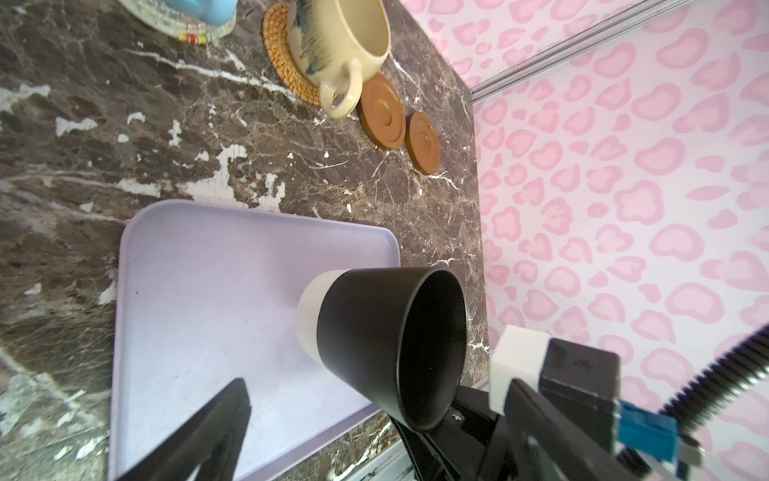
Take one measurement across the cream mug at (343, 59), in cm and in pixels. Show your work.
Real span ≈ 9.6 cm
Edge pixels: (293, 59), (385, 59)
Span in pixels = 385 − 293 = 92 px
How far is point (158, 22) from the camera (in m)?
0.212
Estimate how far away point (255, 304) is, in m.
0.249
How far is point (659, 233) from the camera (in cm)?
55.0
